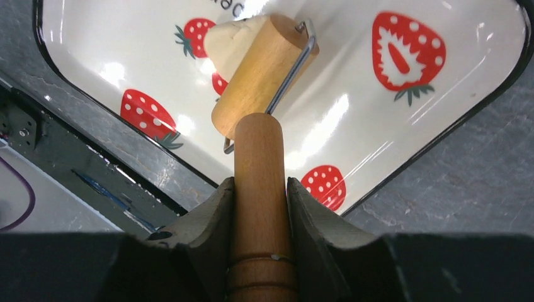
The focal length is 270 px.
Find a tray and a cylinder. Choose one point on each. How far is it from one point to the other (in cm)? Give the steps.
Tray: pixel (417, 59), depth: about 19.1 cm
Cylinder: pixel (279, 43), depth: about 16.7 cm
Gap in the image plane: about 10.0 cm
Depth gap = 19.1 - 16.7 = 2.4 cm
Straight-line distance = sqrt(gap in the image plane^2 + depth gap^2) = sqrt(10.0^2 + 2.4^2) = 10.3 cm
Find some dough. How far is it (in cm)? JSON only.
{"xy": [228, 39], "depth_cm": 21.0}
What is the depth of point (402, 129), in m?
0.218
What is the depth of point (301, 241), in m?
0.077
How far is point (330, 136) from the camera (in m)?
0.241
